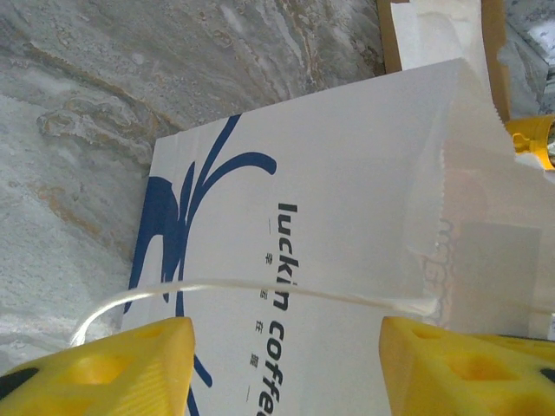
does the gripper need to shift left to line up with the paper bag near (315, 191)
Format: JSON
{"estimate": false}

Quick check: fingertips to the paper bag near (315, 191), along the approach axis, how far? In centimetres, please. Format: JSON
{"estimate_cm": 6.9}

